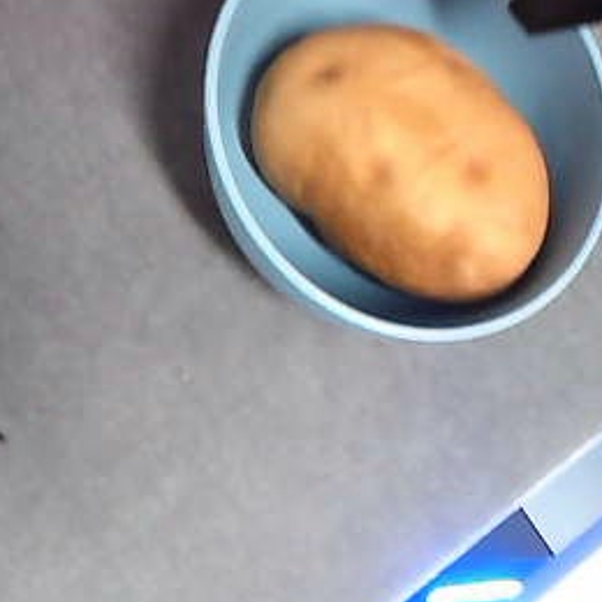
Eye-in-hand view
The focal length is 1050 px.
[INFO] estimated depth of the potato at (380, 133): 28.7 centimetres
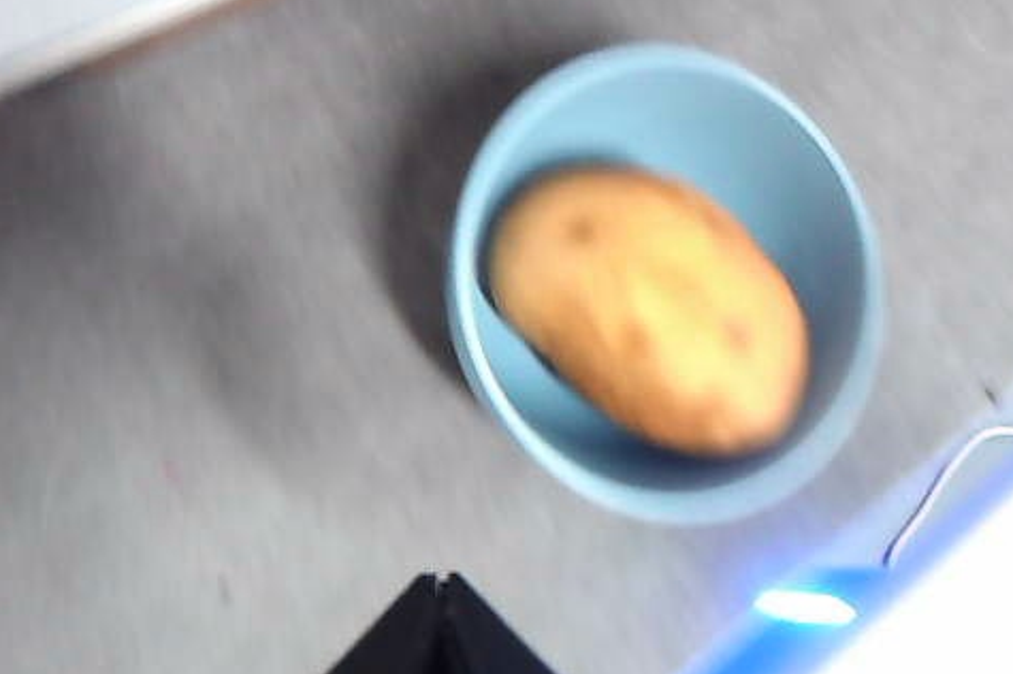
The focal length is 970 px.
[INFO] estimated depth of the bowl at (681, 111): 26.8 centimetres
